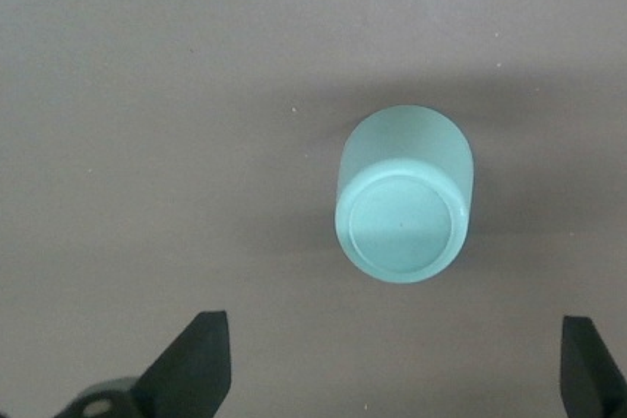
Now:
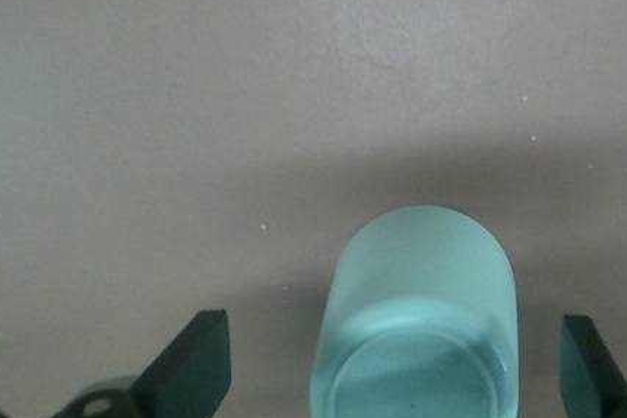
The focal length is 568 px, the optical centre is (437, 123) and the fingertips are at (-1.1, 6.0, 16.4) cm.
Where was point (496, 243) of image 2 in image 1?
[461, 135]
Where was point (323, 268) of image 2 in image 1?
[336, 143]
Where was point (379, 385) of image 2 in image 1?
[379, 211]
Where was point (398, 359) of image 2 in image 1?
[392, 196]
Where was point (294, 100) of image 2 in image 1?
[324, 17]
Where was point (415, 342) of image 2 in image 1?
[405, 187]
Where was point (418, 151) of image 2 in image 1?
[413, 65]
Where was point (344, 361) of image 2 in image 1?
[356, 196]
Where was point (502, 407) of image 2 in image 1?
[456, 232]
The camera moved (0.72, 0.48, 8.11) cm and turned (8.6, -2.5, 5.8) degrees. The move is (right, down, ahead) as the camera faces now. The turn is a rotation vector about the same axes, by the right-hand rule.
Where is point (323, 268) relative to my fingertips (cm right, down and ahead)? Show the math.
In image 1: (336, 143)
Lens distortion: small
Without the rotation = (336, 143) rotated by (-8.6, 2.5, -5.8) degrees = (367, 238)
Shift in x = 367 - 323 = 44 px
Pixels from centre = 367 - 437 = -70 px
Depth = (focal length * move right - pixels from centre * move ahead) / shift = (568 * 0.72 - (-70) * 8.11) / 44 = (408.96 - (-567.7)) / 44 = 976.66 / 44 = 22.2 cm
Right of the camera = (x - centre x) * depth / focal length = (323 - 437) * 22.2 / 568 = -4.5 cm
Down from the camera = (y - centre y) * depth / focal length = (268 - 123) * 22.2 / 568 = 5.7 cm
Offset = (right, down, depth) - fingertips = (-4.5, 5.7, 22.2) - (-1.1, 6.0, 16.4) = (-3.4, -0.3, 5.8) cm
Between the fingers? no
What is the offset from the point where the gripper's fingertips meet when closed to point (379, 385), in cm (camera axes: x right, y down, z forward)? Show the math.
In image 1: (379, 211)
Lens distortion: small
Without the rotation = (379, 211) rotated by (-8.6, 2.5, -5.8) degrees = (416, 305)
Shift in y = 305 - 385 = -80 px
Pixels from centre = 305 - 123 = 182 px
Depth = (focal length * move down - pixels from centre * move ahead) / shift = (568 * 0.48 - 182 * 8.11) / (-80) = (272.64 - 1476.02) / (-80) = -1203.38 / (-80) = 15.0 cm
Right of the camera = (x - centre x) * depth / focal length = (379 - 437) * 15.0 / 568 = -1.5 cm
Down from the camera = (y - centre y) * depth / focal length = (385 - 123) * 15.0 / 568 = 6.9 cm
Offset = (right, down, depth) - fingertips = (-1.5, 6.9, 15.0) - (-1.1, 6.0, 16.4) = (-0.4, 0.9, -1.4) cm
Between the fingers? yes
